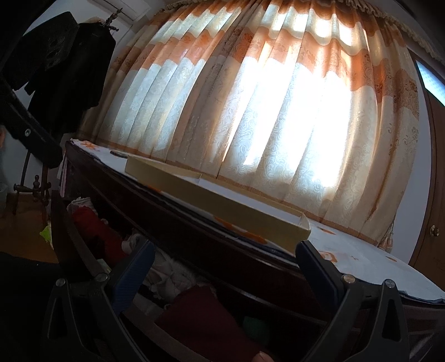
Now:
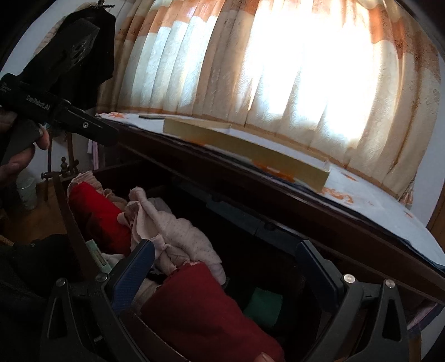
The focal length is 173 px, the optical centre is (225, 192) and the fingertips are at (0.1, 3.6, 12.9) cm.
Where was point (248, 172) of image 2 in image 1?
[208, 229]
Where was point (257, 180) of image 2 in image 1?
[218, 241]
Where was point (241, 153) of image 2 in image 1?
[202, 206]
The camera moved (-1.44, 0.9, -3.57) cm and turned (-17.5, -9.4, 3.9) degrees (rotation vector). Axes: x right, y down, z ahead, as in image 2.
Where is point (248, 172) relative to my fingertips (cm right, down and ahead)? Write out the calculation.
Same point in image 1: (208, 229)
Lens distortion: small
Without the rotation = (208, 229) rotated by (17.5, 9.4, -3.9) degrees = (237, 176)
Parallax in x = 237 - 248 = -11 px
Pixels from centre = 237 - 225 = 12 px
Depth = (focal length × move right - pixels from centre × move ahead) / parallax = (173 × (-1.44) - 12 × (-3.57)) / (-11) = (-249.12 - (-42.84)) / (-11) = -206.28 / (-11) = 18.8 cm
Right of the camera = (x - centre x) × depth / focal length = (248 - 225) × 18.8 / 173 = 2.5 cm
Down from the camera = (y - centre y) × depth / focal length = (172 - 192) × 18.8 / 173 = -2.2 cm
From the fingertips = (right, down, depth) - fingertips = (2.5, -2.2, 18.8) - (0.1, 3.6, 12.9) = (2.4, -5.8, 5.9) cm
Is that point where the fingertips would close? no
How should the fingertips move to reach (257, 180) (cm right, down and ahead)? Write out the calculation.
Same point in image 1: (218, 241)
Lens distortion: small
Without the rotation = (218, 241) rotated by (17.5, 9.4, -3.9) degrees = (248, 186)
Parallax in x = 248 - 257 = -9 px, too small to triangulate
Depth ≈ 18.4 cm
Right of the camera = (x - centre x) × depth / focal length = (257 - 225) × 18.4 / 173 = 3.4 cm
Down from the camera = (y - centre y) × depth / focal length = (180 - 192) × 18.4 / 173 = -1.3 cm
From the fingertips = (right, down, depth) - fingertips = (3.4, -1.3, 18.4) - (0.1, 3.6, 12.9) = (3.3, -4.9, 5.5) cm
Is that point where the fingertips would close? no
